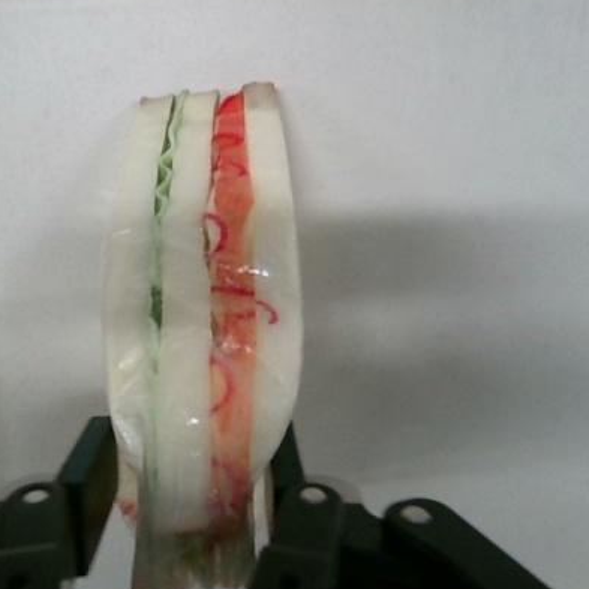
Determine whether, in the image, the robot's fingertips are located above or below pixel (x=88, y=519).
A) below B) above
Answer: B
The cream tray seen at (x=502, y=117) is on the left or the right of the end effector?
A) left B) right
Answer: B
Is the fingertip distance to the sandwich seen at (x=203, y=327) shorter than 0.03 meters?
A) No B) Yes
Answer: A
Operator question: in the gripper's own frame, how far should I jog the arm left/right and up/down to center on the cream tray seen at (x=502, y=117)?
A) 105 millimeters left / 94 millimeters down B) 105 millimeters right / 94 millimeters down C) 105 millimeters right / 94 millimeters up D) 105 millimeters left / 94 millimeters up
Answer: C
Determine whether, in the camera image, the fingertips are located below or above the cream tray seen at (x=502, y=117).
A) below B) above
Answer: A
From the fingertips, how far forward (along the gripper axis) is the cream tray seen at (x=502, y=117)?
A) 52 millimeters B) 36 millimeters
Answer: A
